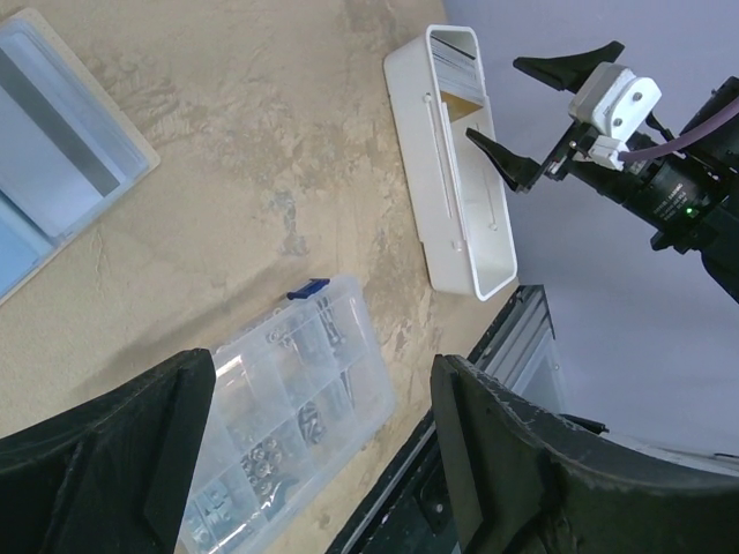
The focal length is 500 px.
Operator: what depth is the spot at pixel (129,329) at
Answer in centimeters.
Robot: Roughly 30.5 centimeters
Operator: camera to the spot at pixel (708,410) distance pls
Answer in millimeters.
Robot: Roughly 719 millimeters
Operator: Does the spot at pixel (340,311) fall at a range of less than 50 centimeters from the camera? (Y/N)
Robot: Y
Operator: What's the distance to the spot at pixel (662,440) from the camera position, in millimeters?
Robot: Roughly 789 millimeters
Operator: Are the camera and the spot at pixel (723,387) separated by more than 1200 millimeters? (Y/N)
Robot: N
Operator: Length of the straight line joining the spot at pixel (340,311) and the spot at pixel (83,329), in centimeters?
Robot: Roughly 17.8 centimeters
